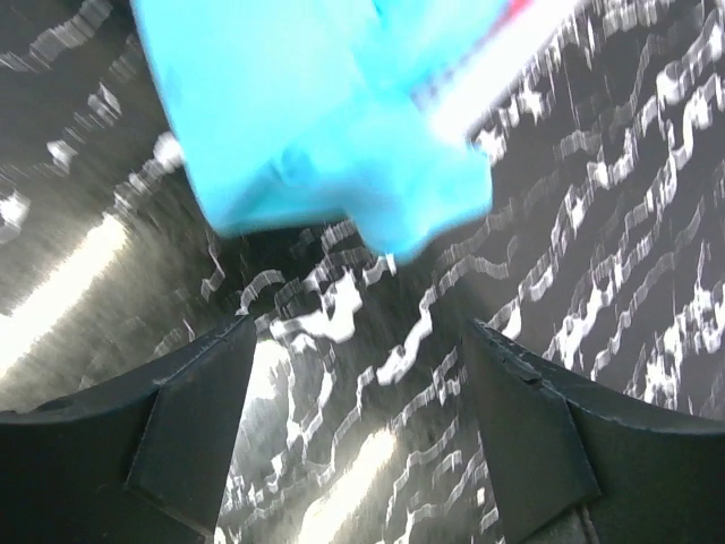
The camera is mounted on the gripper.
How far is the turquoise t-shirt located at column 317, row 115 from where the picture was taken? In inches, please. 5.6
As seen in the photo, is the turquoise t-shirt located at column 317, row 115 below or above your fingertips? above
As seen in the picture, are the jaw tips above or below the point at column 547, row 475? above
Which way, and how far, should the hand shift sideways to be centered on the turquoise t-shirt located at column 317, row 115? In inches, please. left 0.5
